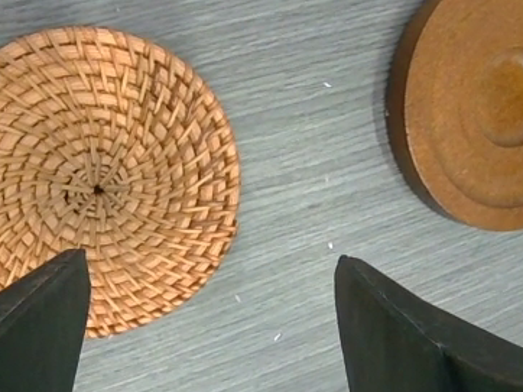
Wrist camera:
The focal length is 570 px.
- how far in front of the tool tip is the wooden coaster located at (504, 88), along the approach
Answer in a sentence.
- It's 98 mm.
- Is the wooden coaster located at (504, 88) left or right of the gripper, and by how much? Answer in a sentence.
- My estimate is 118 mm right.
- How much farther forward along the gripper's axis is the orange woven coaster located at (81, 138) than the fingertips? Tell me briefly.
- Roughly 52 mm ahead of the tips.
- how far sideways is the orange woven coaster located at (81, 138) from the tool tip
Tell me briefly.
- Maybe 43 mm left.
